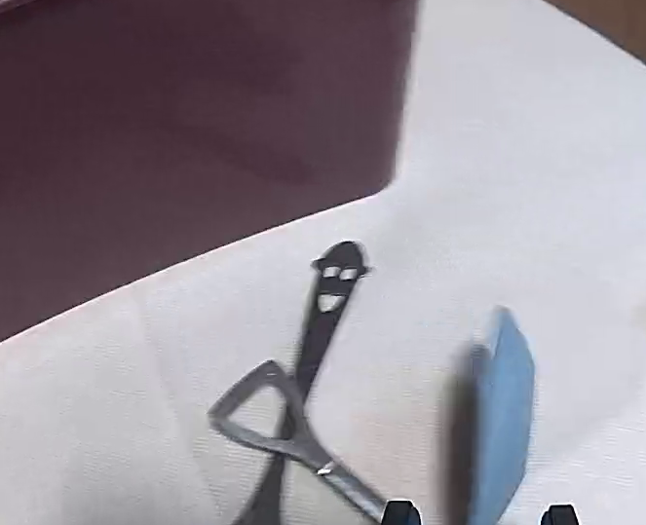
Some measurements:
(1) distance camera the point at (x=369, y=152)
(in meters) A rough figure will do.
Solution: 0.20 m
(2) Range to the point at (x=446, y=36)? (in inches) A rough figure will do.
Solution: 12 in
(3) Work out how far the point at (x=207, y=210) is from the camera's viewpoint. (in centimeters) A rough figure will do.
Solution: 19 cm
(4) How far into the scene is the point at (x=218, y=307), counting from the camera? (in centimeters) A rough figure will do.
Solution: 18 cm
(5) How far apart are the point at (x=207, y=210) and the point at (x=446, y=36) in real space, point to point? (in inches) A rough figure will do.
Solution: 7 in
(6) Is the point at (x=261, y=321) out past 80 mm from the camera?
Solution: yes
